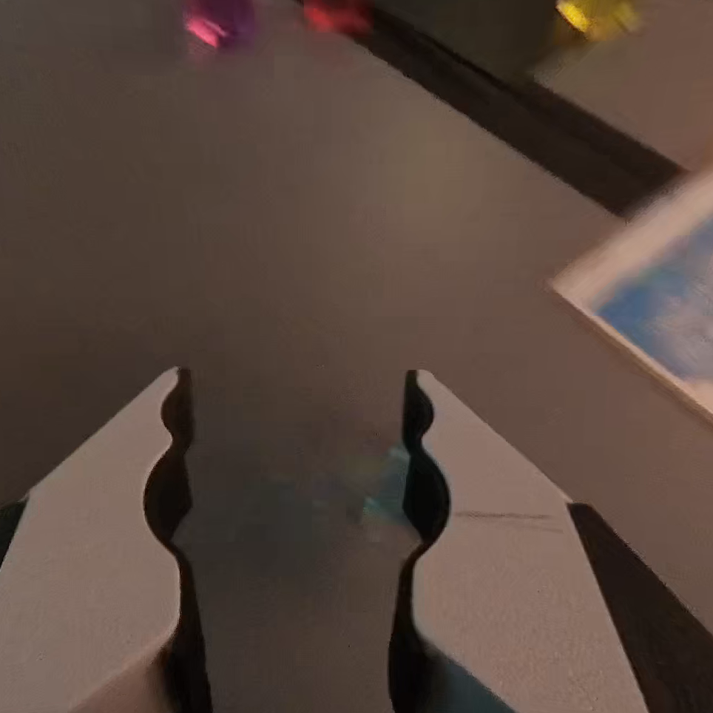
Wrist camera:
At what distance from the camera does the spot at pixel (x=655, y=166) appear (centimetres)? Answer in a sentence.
I'd say 28.8 centimeters.

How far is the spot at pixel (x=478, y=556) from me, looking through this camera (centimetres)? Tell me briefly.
About 8.2 centimeters.

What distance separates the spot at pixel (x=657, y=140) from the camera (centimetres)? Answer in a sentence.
The camera is 29.9 centimeters from the spot at pixel (x=657, y=140).

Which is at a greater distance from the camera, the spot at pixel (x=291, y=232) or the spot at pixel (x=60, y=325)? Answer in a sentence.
The spot at pixel (x=291, y=232) is further.

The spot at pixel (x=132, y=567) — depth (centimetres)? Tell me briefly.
Approximately 7.6 centimeters.

